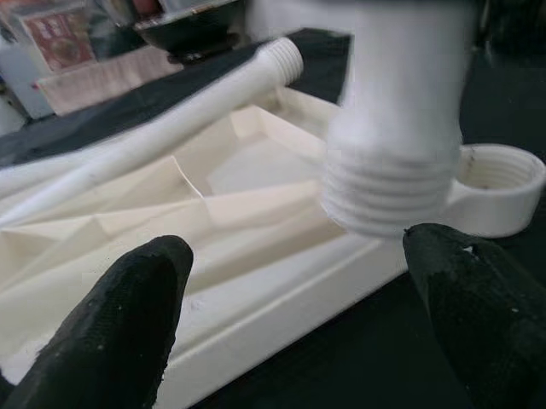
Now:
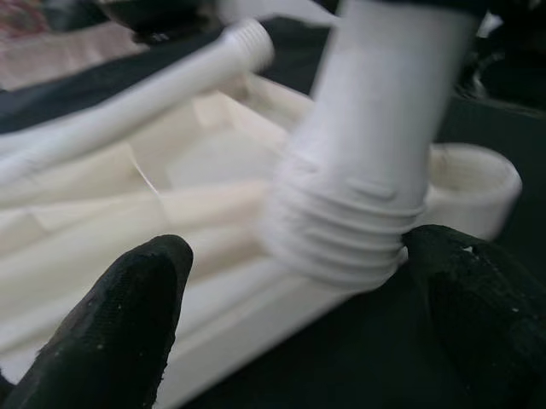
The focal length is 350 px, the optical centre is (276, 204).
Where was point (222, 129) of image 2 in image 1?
[257, 139]
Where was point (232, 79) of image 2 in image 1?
[265, 93]
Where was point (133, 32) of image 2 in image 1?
[168, 54]
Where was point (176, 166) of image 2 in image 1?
[217, 174]
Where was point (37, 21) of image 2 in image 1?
[83, 50]
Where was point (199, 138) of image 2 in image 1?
[236, 148]
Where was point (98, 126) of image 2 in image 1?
[147, 141]
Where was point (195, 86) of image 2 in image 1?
[232, 101]
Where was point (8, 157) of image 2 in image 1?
[72, 172]
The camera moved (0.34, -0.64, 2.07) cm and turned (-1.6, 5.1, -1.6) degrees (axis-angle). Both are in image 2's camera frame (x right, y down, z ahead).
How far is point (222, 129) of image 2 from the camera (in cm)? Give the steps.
In image 1: (257, 139)
Lens distortion: small
With the camera's turn undone = (257, 139) rotated by (1.6, -5.1, 1.6) degrees = (227, 127)
Disparity in x = 227 - 222 = 5 px, too small to triangulate
Depth by eye ≈ 35.8 cm
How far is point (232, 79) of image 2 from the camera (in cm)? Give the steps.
In image 1: (265, 93)
Lens distortion: small
With the camera's turn undone = (265, 93) rotated by (1.6, -5.1, 1.6) degrees = (237, 81)
Disparity in x = 237 - 232 = 5 px, too small to triangulate
Depth by eye ≈ 36.7 cm
